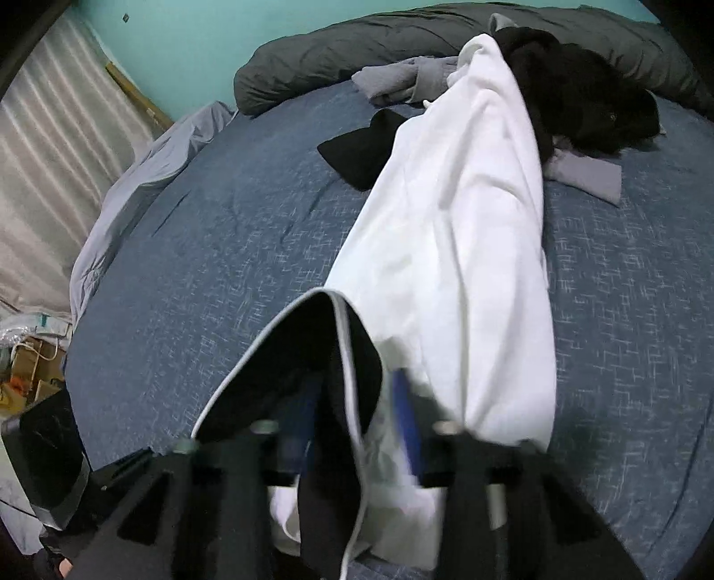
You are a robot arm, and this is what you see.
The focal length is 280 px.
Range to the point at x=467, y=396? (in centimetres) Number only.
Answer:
11.7
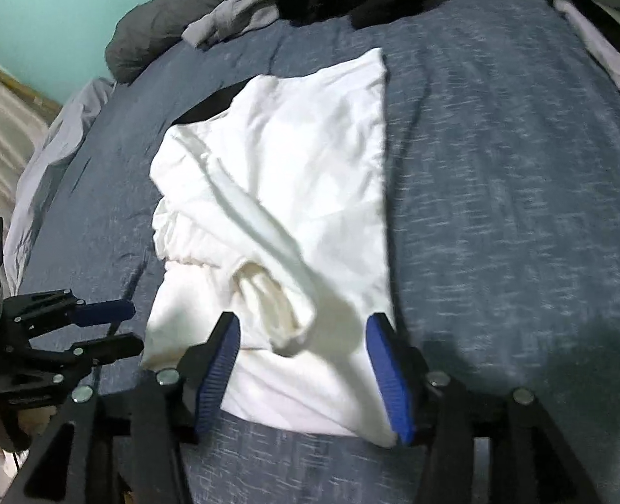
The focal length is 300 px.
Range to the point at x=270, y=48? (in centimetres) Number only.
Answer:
42.6
